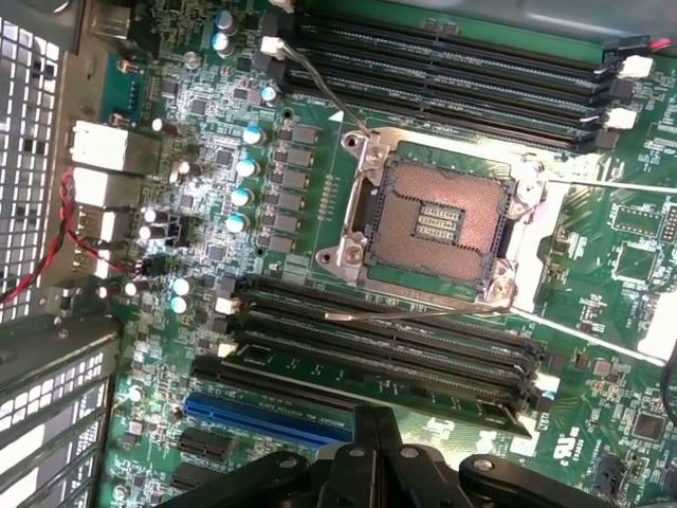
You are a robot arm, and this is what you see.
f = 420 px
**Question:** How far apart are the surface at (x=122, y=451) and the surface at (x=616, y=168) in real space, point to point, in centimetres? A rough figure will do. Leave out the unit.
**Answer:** 29

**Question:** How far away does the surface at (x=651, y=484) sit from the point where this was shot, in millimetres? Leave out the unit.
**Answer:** 201

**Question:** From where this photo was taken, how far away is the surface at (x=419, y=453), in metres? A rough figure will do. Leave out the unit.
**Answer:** 0.11

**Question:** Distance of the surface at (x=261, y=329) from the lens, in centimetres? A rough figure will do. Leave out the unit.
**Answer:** 20

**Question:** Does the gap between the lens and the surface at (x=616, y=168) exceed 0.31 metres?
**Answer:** No

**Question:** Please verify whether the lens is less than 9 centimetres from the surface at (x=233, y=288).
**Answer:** No

